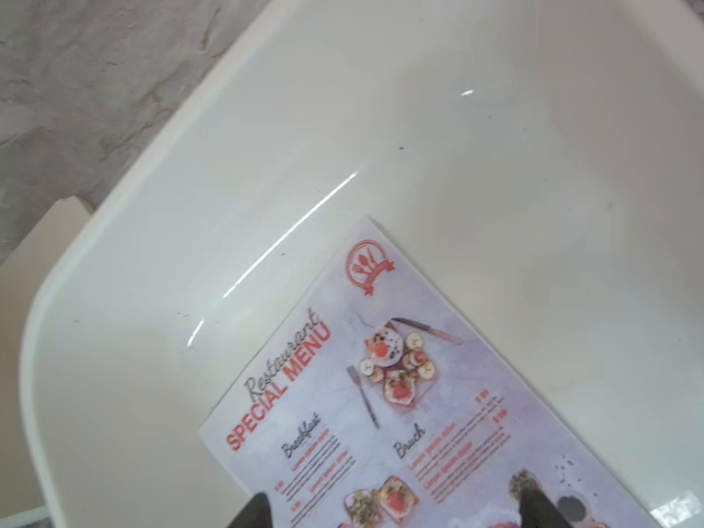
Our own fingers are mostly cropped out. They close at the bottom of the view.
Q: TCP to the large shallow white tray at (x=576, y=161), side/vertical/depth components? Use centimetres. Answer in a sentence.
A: The fingertips will meet the large shallow white tray at (x=576, y=161) after a gripper-frame move of 5.8 centimetres to the right, 6.7 centimetres up and 8.2 centimetres forward.
